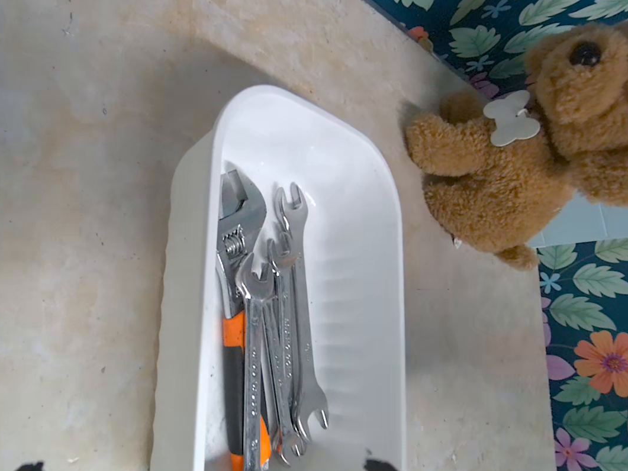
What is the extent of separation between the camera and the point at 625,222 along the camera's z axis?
0.51m

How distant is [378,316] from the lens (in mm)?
277

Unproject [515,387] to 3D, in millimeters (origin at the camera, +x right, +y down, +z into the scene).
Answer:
(258, 191, 600)

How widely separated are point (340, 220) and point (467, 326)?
0.937 feet

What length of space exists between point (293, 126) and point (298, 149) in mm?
27

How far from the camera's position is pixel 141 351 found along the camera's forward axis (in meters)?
0.20

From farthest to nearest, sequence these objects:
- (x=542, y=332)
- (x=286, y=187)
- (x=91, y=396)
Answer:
1. (x=542, y=332)
2. (x=286, y=187)
3. (x=91, y=396)

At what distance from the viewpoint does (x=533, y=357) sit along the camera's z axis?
66.3cm

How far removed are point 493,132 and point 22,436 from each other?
447 millimetres

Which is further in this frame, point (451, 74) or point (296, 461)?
point (451, 74)

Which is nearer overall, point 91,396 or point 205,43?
point 91,396

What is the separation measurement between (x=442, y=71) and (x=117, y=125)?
449mm

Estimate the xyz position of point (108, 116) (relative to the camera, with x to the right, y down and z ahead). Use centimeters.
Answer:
(-11.8, -6.5, 20.9)

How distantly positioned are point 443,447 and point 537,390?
0.29 m

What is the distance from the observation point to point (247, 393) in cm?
23.6

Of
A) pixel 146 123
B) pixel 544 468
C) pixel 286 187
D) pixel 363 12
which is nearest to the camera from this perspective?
pixel 146 123

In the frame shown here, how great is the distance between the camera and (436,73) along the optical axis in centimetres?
53.9

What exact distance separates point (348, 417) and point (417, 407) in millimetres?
157

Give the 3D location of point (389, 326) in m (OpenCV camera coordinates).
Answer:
(0.044, 0.055, 0.269)

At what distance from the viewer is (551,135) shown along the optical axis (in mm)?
414

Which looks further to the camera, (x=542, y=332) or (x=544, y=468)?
(x=542, y=332)

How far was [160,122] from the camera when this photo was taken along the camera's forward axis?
0.23 meters

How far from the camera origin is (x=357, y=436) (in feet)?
0.89
